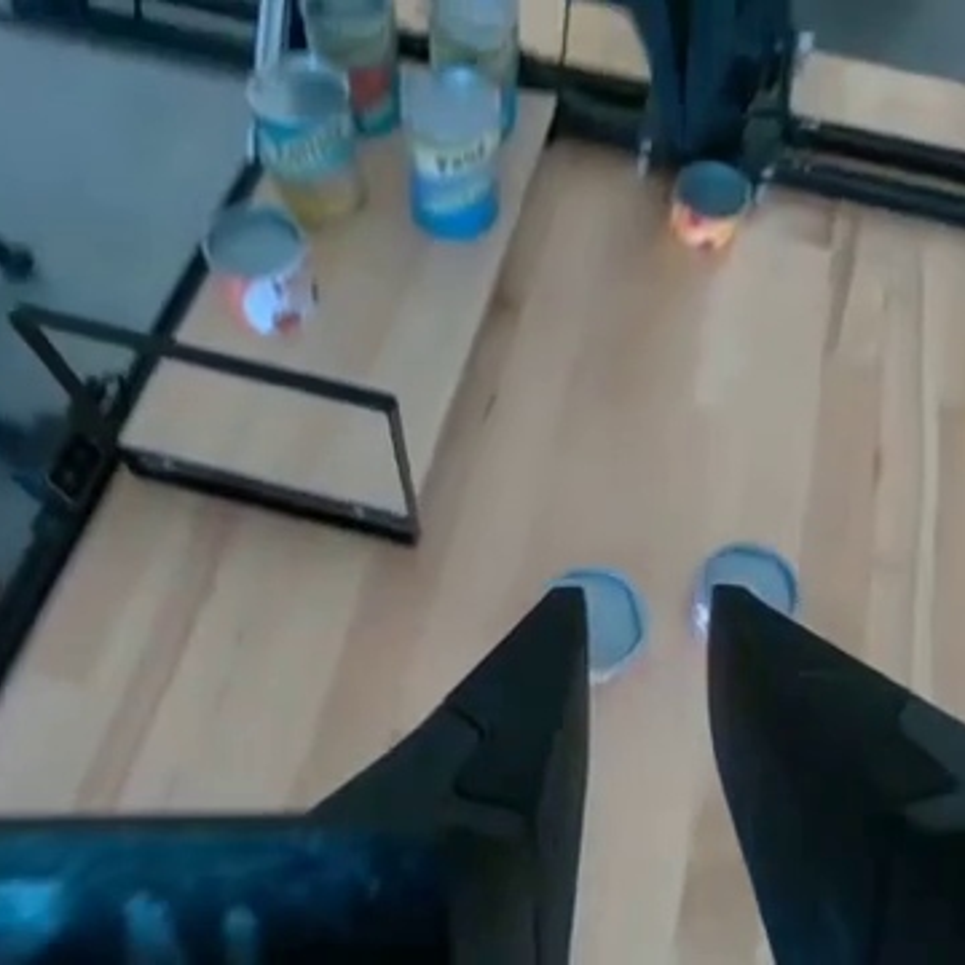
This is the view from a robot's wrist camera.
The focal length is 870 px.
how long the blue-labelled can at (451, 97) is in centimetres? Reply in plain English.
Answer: It's 11.5 cm long.
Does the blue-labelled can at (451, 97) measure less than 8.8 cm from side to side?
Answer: yep
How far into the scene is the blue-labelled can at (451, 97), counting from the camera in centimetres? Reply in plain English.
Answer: Roughly 58.7 cm.
